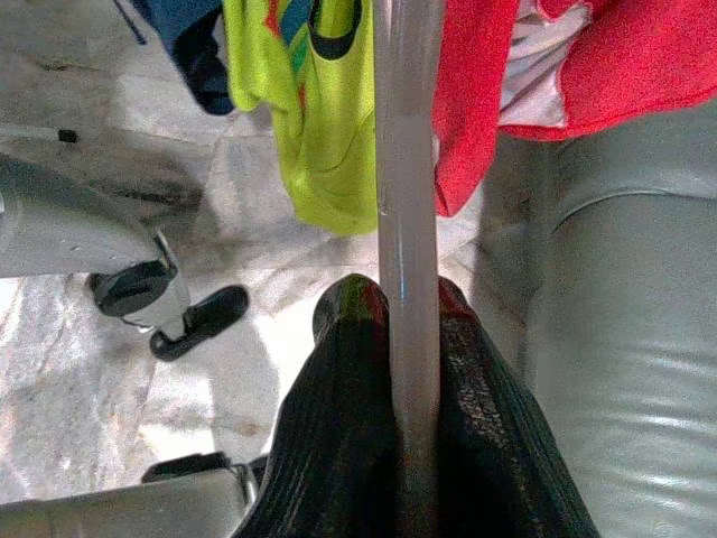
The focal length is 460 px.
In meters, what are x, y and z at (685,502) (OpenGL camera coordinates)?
(0.251, -0.181, -0.342)

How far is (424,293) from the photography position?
0.209 ft

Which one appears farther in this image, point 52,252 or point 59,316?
point 59,316

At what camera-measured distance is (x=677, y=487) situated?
346mm

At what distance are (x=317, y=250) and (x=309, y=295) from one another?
86 mm

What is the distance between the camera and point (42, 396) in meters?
0.751

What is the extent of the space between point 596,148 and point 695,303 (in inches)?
7.33

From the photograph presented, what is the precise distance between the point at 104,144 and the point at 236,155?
28.6cm

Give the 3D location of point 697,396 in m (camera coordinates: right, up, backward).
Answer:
(0.278, -0.107, -0.364)

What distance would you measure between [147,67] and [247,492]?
3.086 feet

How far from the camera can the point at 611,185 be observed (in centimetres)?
45.3

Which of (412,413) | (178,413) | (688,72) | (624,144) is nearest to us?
(412,413)

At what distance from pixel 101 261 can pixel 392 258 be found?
1.434 feet

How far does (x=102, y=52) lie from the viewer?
101.5 centimetres

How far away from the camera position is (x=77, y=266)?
40.6 centimetres

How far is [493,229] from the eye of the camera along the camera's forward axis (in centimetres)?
83.5

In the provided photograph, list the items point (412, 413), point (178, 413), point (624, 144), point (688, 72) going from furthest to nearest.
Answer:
point (178, 413), point (624, 144), point (688, 72), point (412, 413)

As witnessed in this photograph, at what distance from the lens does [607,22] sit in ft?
1.094

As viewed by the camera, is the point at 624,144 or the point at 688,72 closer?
the point at 688,72

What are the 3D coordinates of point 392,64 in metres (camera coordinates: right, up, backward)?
(0.005, 0.029, -0.064)

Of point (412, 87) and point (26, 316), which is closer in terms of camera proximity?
point (412, 87)

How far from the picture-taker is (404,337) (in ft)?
0.208

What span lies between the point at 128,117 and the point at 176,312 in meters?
0.575
